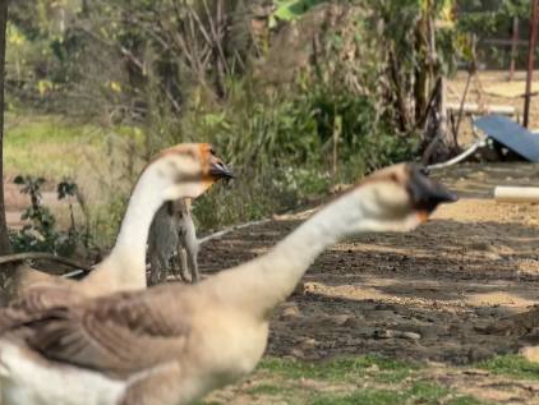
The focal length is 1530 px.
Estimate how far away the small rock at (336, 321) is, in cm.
1040.6
